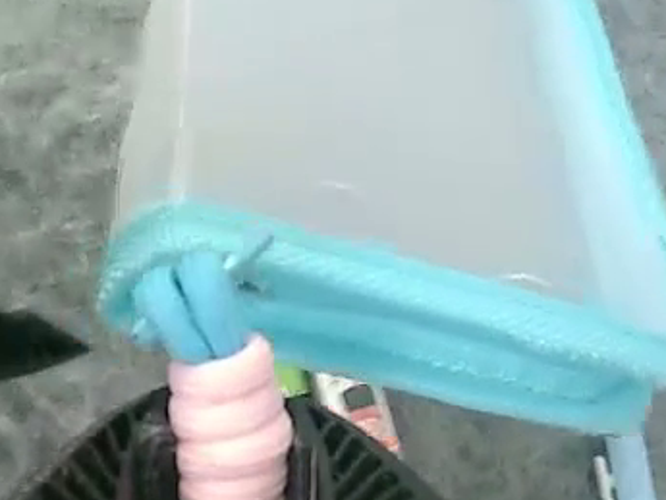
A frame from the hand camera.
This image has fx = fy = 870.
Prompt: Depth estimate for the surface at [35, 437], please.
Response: 0.234 meters

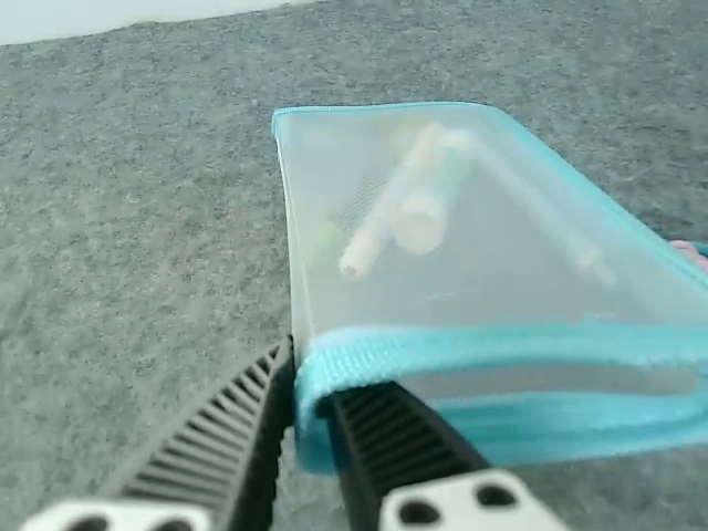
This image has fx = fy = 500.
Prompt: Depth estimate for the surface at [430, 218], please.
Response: 0.217 meters

